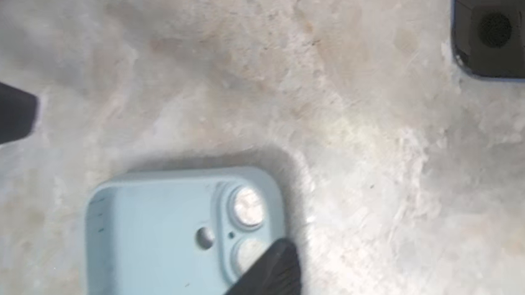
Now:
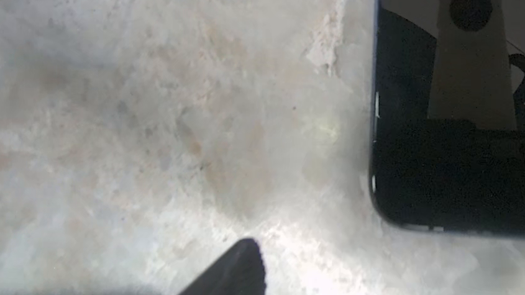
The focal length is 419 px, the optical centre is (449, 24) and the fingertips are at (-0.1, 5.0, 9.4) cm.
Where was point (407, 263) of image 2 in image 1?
[482, 115]
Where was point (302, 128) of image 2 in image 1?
[393, 8]
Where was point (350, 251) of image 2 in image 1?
[434, 106]
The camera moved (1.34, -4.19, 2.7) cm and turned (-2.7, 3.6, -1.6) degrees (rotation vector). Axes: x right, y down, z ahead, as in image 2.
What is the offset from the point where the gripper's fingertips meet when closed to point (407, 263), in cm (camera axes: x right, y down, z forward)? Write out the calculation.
Same point in image 1: (482, 115)
Lens distortion: small
Without the rotation = (482, 115) rotated by (2.7, -3.6, 1.6) degrees = (453, 95)
Parallax in y = 95 - 263 = -168 px
Pixels from centre = 95 - 24 = 71 px
Depth = (focal length × move down - pixels from centre × move ahead) / parallax = (419 × (-4.19) - 71 × 2.7) / (-168) = (-1755.61 - 191.7) / (-168) = -1947.31 / (-168) = 11.6 cm
Right of the camera ≈ -1.2 cm
Down from the camera ≈ 6.2 cm
From the fingertips = (right, down, depth) - fingertips = (-1.2, 6.2, 11.6) - (-0.1, 5.0, 9.4) = (-1.1, 1.2, 2.2) cm
Between the fingers? no
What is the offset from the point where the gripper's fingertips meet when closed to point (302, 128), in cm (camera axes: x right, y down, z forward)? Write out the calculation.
Same point in image 1: (393, 8)
Lens distortion: small
Without the rotation = (393, 8) rotated by (2.7, -3.6, 1.6) degrees = (366, -14)
Parallax in y = -14 - 128 = -142 px
Pixels from centre = -14 - 24 = -38 px
Depth = (focal length × move down - pixels from centre × move ahead) / parallax = (419 × (-4.19) - (-38) × 2.7) / (-142) = (-1755.61 - (-102.6)) / (-142) = -1653.01 / (-142) = 11.6 cm
Right of the camera ≈ -4.1 cm
Down from the camera ≈ 2.7 cm
From the fingertips = (right, down, depth) - fingertips = (-4.1, 2.7, 11.6) - (-0.1, 5.0, 9.4) = (-4.0, -2.3, 2.2) cm
Between the fingers? no
